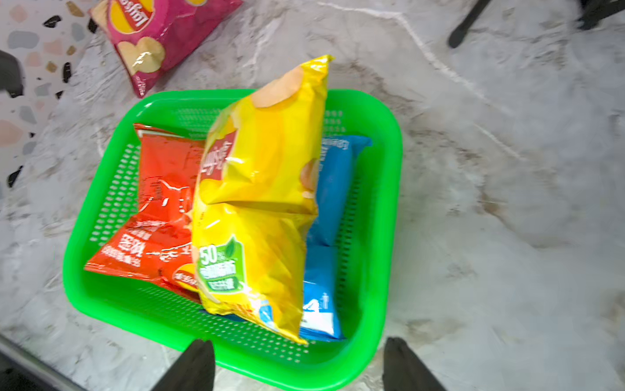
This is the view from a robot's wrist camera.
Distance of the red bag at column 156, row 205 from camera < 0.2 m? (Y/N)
N
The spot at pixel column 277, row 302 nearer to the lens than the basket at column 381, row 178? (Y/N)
Y
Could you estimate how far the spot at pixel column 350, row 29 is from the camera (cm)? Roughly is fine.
Roughly 46 cm
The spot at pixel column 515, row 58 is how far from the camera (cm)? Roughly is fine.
Roughly 38 cm
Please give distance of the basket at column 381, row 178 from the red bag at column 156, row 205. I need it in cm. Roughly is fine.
Roughly 26 cm
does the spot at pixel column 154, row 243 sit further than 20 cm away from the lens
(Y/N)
Y
